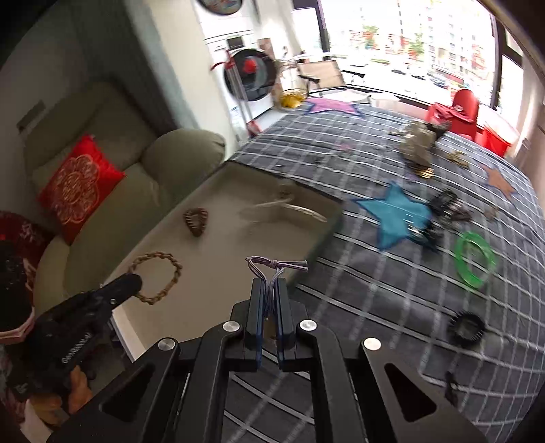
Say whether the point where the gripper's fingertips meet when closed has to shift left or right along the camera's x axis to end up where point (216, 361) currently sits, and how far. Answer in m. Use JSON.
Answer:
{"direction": "left", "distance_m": 0.018}

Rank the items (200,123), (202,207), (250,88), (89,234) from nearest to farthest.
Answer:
(202,207) → (89,234) → (200,123) → (250,88)

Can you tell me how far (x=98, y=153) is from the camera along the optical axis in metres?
0.675

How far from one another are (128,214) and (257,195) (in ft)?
1.487

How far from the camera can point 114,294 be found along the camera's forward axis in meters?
0.143

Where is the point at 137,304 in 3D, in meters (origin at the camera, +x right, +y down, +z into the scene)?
(-0.178, 0.098, 0.237)

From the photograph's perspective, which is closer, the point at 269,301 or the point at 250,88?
the point at 269,301

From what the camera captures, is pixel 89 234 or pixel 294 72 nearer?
pixel 89 234

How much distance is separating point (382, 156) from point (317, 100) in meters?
0.347

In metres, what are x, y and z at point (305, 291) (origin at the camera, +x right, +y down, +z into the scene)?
(0.041, 0.062, 0.211)

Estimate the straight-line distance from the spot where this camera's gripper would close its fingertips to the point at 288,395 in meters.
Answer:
0.118

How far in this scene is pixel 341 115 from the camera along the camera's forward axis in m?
0.442

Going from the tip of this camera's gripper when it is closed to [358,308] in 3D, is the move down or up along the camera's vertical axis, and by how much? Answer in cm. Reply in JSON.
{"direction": "down", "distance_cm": 4.0}

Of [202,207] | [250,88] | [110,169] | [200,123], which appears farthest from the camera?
[250,88]

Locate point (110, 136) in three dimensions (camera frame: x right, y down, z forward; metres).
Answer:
(-0.759, -0.467, 0.731)

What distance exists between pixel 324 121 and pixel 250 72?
4.749 ft

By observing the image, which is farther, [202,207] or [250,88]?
[250,88]

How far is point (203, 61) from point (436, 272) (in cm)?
128.7

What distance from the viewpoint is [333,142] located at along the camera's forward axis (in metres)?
0.367

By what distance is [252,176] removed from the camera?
31.0 centimetres

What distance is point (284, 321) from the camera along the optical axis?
3.22 inches

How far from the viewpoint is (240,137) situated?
1367 mm

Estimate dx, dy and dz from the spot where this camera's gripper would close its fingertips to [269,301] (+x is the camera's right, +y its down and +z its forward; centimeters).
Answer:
(0.0, 0.2, -1.8)

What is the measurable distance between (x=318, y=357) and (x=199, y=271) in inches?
8.36

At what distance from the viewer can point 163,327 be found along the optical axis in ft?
0.695

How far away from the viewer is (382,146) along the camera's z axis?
33.7 centimetres

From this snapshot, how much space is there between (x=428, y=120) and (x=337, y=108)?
143.0 cm
